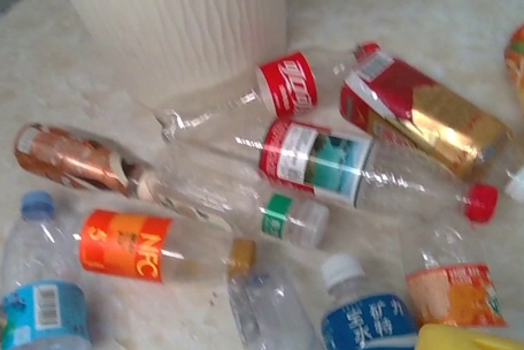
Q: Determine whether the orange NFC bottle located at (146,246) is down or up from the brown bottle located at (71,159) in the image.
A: Down
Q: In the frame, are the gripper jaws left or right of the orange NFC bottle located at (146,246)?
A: Right
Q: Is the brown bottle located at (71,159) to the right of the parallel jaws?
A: Nope
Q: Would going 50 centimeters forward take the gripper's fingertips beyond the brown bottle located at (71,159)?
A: Yep
